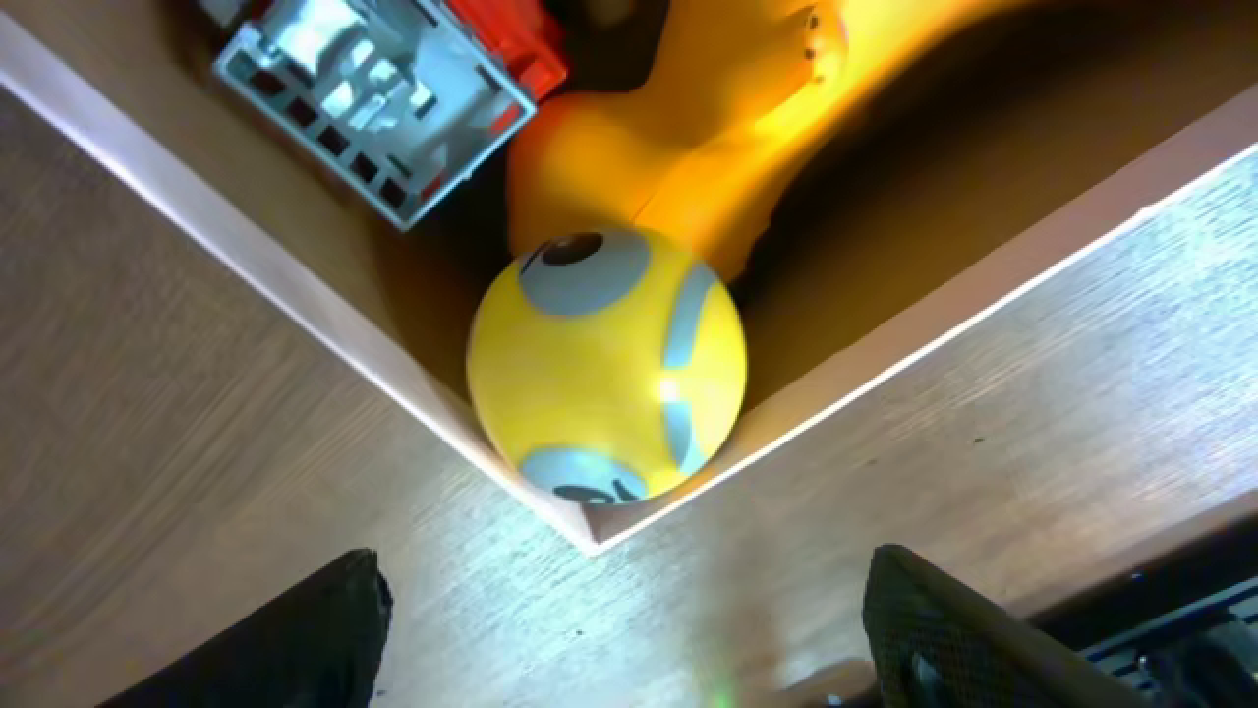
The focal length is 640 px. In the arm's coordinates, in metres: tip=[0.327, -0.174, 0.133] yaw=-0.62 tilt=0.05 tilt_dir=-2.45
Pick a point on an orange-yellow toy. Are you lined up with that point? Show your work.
Orange-yellow toy: at (671, 158)
Where the gripper would land: (628, 465)
Offset right in the picture ~ 0.008 m
Offset up in the picture ~ 0.045 m
Picture right, in the arm's axes = (cos(yaw), sin(yaw)) = (cos(-0.62), sin(-0.62)) = (0.814, -0.581)
Picture up, in the arm's axes = (-sin(yaw), cos(yaw)) = (0.581, 0.814)
Move = offset right * picture right + offset up * picture up = 0.008 * (0.814, -0.581) + 0.045 * (0.581, 0.814) = (0.033, 0.032) m
Goal = tip + move = (0.327, -0.174) + (0.033, 0.032) = (0.360, -0.142) m
Length of the move = sqrt(0.033**2 + 0.032**2) = 0.046 m
Lined up (within 0.02 m)? 0.046 >= 0.02, so no
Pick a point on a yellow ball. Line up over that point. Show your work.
Yellow ball: at (610, 347)
Where the gripper would land: (628, 465)
Offset right in the picture ~ -0.004 m
Offset up in the picture ~ 0.021 m
Picture right, in the arm's axes = (cos(yaw), sin(yaw)) = (cos(-0.62), sin(-0.62)) = (0.814, -0.581)
Picture up, in the arm's axes = (-sin(yaw), cos(yaw)) = (0.581, 0.814)
Move = offset right * picture right + offset up * picture up = -0.004 * (0.814, -0.581) + 0.021 * (0.581, 0.814) = (0.009, 0.019) m
Goal = tip + move = (0.327, -0.174) + (0.009, 0.019) = (0.336, -0.155) m
Length of the move = sqrt(0.009**2 + 0.019**2) = 0.021 m
Lined up before the move (within 0.02 m)? 0.021 >= 0.02, so no
